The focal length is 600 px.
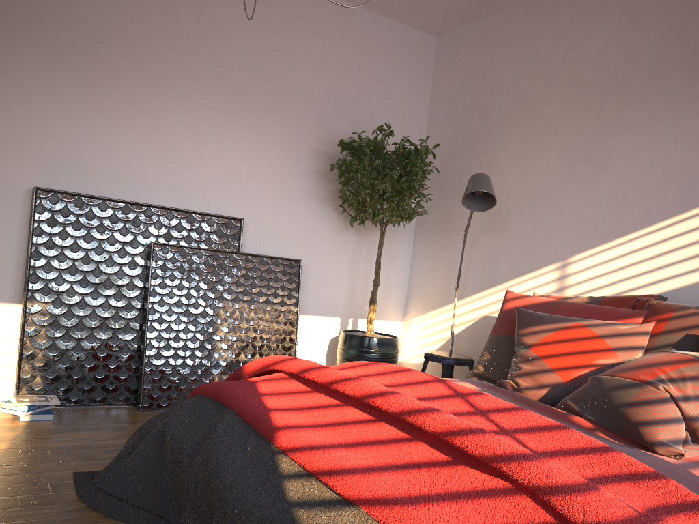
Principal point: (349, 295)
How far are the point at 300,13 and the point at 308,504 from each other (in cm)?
370

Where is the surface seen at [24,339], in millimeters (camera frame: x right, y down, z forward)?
(-1820, 247, 3382)

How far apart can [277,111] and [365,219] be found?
3.17 ft

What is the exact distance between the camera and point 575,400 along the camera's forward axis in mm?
2287

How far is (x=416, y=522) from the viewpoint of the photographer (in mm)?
1183

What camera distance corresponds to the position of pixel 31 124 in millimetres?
3418

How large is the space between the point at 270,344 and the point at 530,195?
1961 mm

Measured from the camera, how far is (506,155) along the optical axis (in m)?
4.10

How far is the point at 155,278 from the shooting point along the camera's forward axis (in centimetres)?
367

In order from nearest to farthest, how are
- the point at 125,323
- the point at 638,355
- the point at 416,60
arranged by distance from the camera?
the point at 638,355, the point at 125,323, the point at 416,60

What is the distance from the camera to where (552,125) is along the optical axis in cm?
378

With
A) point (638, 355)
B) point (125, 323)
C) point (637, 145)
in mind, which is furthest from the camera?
point (125, 323)

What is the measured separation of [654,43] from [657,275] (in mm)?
1254

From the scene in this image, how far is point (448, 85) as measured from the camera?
4.67 meters

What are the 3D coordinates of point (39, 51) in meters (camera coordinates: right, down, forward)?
(-1.74, -1.37, 3.41)

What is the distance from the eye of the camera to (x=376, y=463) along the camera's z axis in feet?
4.86

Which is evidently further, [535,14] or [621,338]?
[535,14]

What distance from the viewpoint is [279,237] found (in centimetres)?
428

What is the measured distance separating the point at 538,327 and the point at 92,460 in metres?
2.10

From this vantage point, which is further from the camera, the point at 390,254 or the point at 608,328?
the point at 390,254

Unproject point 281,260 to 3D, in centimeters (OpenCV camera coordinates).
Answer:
(-46, -24, 412)

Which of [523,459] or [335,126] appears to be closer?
[523,459]

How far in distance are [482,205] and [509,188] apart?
0.65 metres
